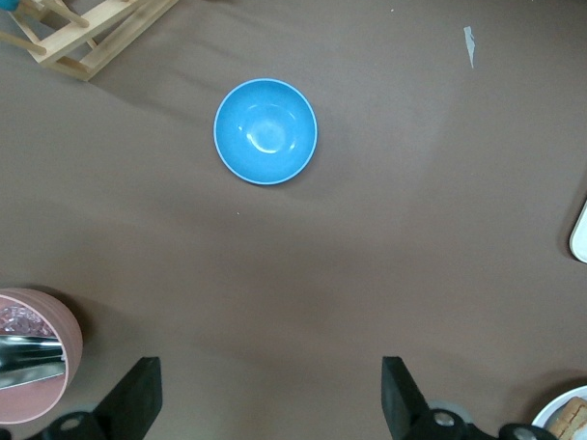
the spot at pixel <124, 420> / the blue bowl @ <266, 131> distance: 44 centimetres
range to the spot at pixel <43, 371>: 56 centimetres
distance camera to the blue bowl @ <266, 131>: 52 centimetres
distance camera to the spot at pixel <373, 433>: 61 centimetres
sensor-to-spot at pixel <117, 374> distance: 61 centimetres
